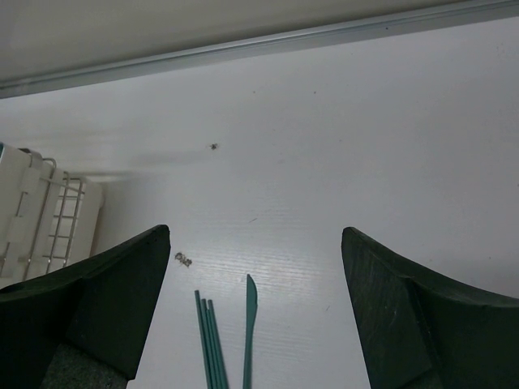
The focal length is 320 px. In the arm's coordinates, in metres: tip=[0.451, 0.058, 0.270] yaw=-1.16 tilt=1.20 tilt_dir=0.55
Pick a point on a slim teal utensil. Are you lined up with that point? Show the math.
Slim teal utensil: pixel (251, 287)
Spot straight below the gripper: (334, 269)
Offset right in the image ≈ -0.102 m
Offset up in the image ≈ -0.020 m
Image right, in the arm's axes = (cos(yaw), sin(yaw)) = (cos(-1.16), sin(-1.16)) = (0.399, -0.917)
Image up, in the arm's axes = (-sin(yaw), cos(yaw)) = (0.917, 0.399)
Move = offset right × image right + offset up × image up = -0.102 × (0.399, -0.917) + (-0.020) × (0.917, 0.399) = (-0.059, 0.086) m
New position = tip + move = (0.451, 0.058) + (-0.059, 0.086) = (0.392, 0.144) m
Distance to move = √((-0.059)² + 0.086²) = 0.104 m
Lined up (within 0.02 m)? 0.104 ≥ 0.02, so no
